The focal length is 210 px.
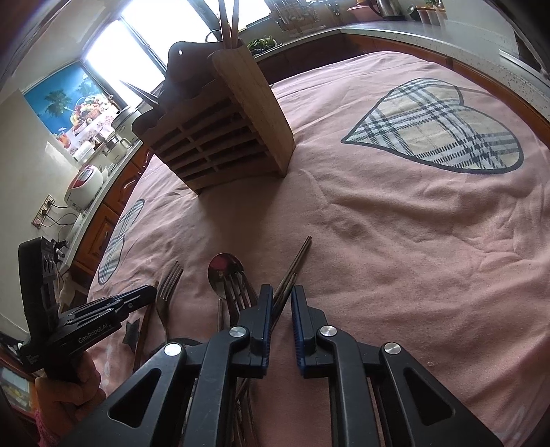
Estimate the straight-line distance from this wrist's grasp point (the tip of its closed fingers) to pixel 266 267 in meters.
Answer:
0.03

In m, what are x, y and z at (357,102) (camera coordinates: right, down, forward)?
(0.105, -0.179, 0.229)

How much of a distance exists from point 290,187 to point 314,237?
0.06 meters

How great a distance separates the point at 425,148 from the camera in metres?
0.14

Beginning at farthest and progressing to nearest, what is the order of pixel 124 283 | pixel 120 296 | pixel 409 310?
1. pixel 124 283
2. pixel 120 296
3. pixel 409 310

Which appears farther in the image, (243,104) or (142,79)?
(142,79)

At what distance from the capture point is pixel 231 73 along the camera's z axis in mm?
130

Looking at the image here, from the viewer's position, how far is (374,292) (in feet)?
0.35

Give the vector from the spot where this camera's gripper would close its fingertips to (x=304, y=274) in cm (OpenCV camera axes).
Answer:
(1.5, -1.1, 0.8)

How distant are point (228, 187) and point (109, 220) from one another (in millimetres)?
1077

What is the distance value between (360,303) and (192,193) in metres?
0.26

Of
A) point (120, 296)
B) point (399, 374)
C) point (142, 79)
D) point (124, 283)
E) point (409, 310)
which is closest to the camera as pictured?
point (399, 374)

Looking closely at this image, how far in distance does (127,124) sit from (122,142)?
164 millimetres

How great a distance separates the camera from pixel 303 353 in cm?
6.9

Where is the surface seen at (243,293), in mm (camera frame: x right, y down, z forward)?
(-24, 39, 140)

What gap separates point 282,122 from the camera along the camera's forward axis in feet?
0.66

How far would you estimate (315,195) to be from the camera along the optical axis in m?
0.17

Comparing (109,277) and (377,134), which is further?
(109,277)

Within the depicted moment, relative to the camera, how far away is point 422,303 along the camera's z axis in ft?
0.29

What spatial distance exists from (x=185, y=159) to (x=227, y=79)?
0.12m

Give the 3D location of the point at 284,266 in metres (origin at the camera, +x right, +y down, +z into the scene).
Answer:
(0.003, 0.022, 0.147)

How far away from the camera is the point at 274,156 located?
0.631 ft

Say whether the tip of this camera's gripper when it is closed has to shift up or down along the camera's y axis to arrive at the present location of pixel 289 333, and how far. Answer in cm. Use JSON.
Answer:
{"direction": "down", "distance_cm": 2.2}

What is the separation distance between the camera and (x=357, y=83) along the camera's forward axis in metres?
0.26

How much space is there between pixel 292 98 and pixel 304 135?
15.7cm

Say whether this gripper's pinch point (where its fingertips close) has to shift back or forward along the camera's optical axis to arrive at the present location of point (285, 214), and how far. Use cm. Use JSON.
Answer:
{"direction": "forward", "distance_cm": 4.7}

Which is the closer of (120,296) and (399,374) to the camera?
(399,374)
